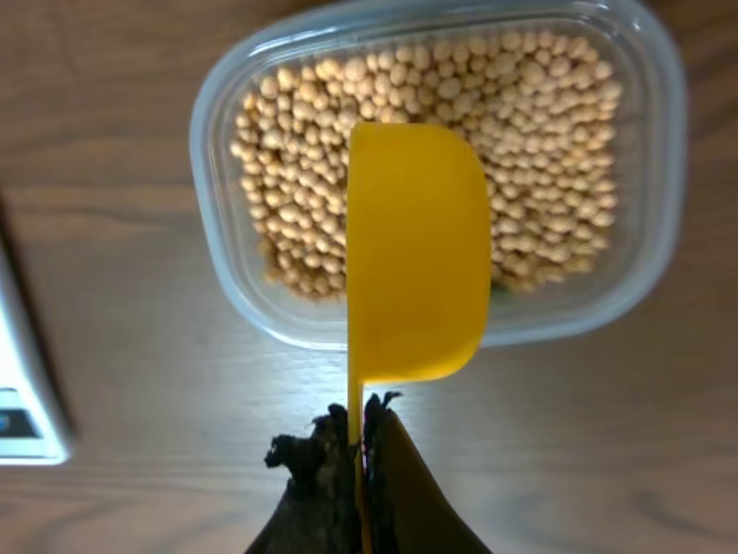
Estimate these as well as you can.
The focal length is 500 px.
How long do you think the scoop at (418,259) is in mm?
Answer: 56 millimeters
